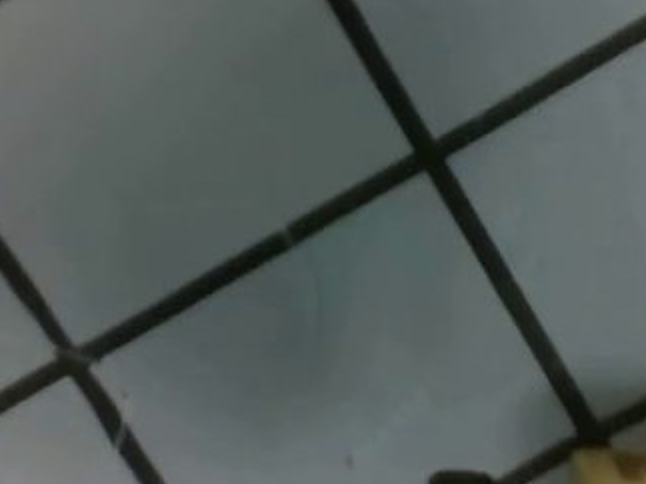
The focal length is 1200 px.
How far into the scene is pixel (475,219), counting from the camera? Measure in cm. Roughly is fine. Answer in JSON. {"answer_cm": 15}
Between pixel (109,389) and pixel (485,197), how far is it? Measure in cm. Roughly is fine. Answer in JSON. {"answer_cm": 5}
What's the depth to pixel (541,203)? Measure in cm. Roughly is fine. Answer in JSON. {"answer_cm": 15}
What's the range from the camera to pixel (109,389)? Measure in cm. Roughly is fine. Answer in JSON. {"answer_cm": 16}
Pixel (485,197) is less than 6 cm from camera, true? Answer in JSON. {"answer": false}
